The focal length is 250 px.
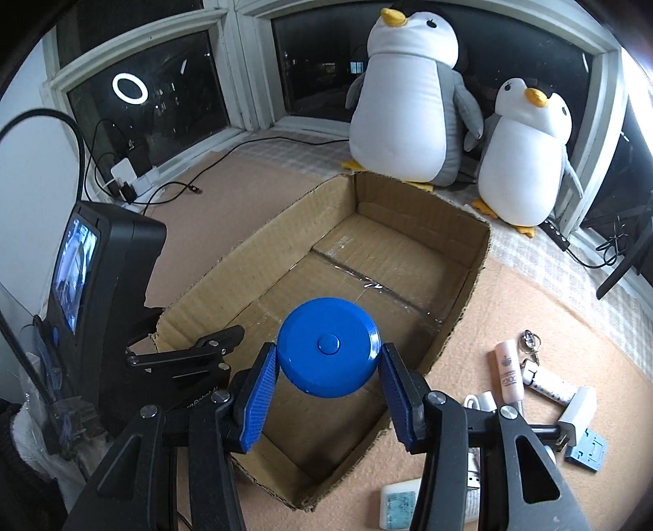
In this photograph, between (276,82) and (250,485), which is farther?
(276,82)

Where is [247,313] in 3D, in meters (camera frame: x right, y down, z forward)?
(-0.075, 0.027, 0.228)

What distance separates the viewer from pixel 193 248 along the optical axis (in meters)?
0.303

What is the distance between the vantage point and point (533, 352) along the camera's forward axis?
6.97 inches

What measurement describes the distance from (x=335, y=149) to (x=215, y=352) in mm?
427

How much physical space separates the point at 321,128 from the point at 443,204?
1.334ft

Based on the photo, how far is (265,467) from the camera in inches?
4.73

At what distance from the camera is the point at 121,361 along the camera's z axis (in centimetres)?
7.7

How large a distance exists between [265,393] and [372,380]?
11.4 centimetres

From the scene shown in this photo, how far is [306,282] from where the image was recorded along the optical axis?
0.807 ft

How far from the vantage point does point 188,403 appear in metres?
0.104

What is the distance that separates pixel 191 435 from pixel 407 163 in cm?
35.2

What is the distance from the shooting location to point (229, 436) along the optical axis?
6.0cm

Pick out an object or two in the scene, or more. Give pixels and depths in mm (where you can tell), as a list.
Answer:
- box floor [367,262]: 251 mm
- blue round tape measure [327,352]: 108 mm
- cardboard box [469,282]
- small tube [508,376]: 158 mm
- white plug [580,411]

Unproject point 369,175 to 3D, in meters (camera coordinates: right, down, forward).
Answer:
(0.046, -0.118, 0.254)

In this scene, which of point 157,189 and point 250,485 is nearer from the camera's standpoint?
point 250,485

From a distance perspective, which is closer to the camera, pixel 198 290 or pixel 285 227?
pixel 198 290

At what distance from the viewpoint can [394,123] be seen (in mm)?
270
